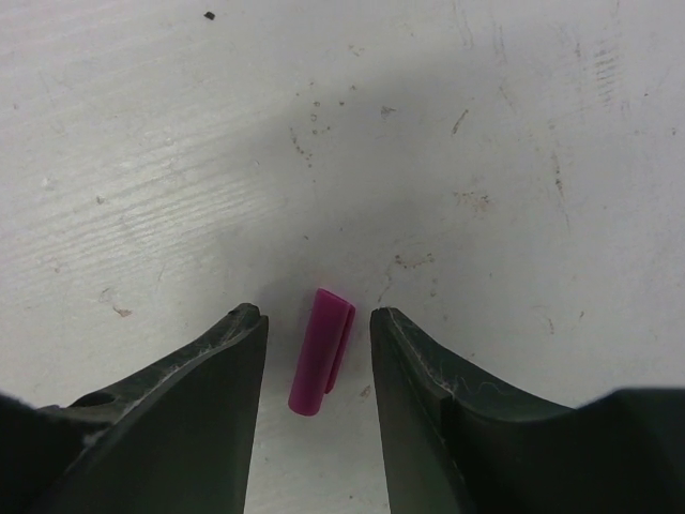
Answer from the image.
[INFO] gripper lateral delta to the magenta cap located at x=334, y=311: Right by 0.6cm
